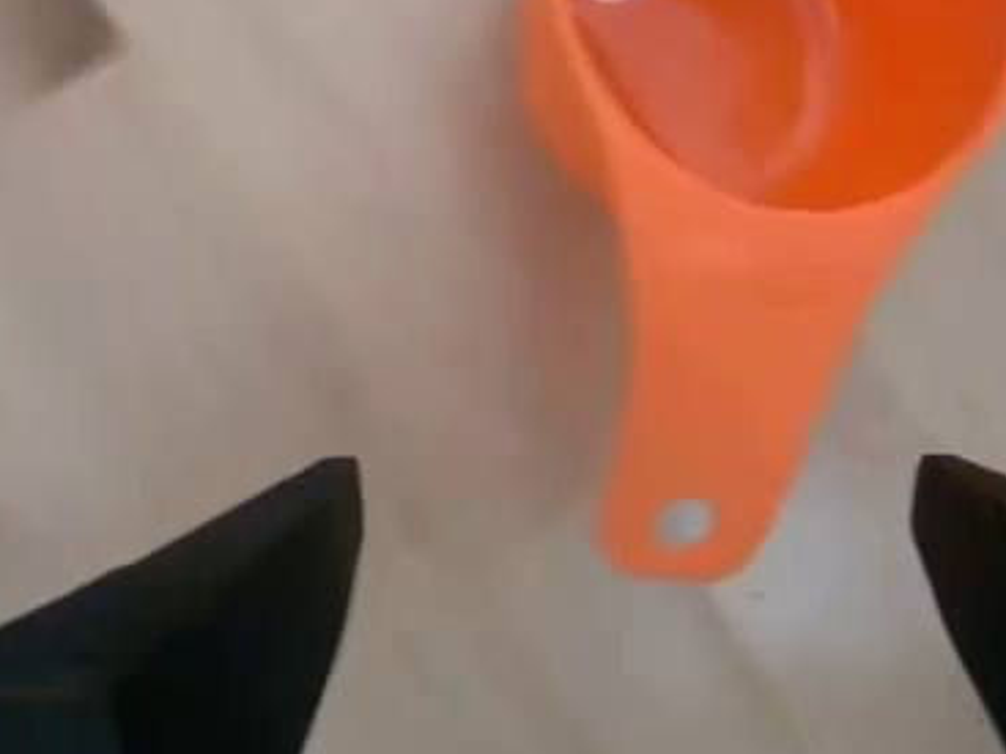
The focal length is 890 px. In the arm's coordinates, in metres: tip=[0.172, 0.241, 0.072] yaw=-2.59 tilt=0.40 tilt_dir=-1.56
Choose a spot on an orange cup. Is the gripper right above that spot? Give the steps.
Orange cup: at (760, 256)
Going straight down, the gripper lands at: (519, 421)
Gap right in the picture: about 0.029 m
Gap up in the picture: about 0.032 m
Picture right, in the arm's axes = (cos(yaw), sin(yaw)) = (cos(-2.59), sin(-2.59)) = (-0.852, -0.524)
Picture up, in the arm's axes = (-sin(yaw), cos(yaw)) = (0.524, -0.852)
Move = gap right * picture right + gap up * picture up = 0.029 * (-0.852, -0.524) + 0.032 * (0.524, -0.852) = (-0.008, -0.042) m
Target = tip + move = (0.172, 0.241) + (-0.008, -0.042) = (0.164, 0.199) m
Length of the move = sqrt((-0.008)^2 + (-0.042)^2) = 0.043 m
Lined up (within 0.02 m)? 0.043 >= 0.02, so no
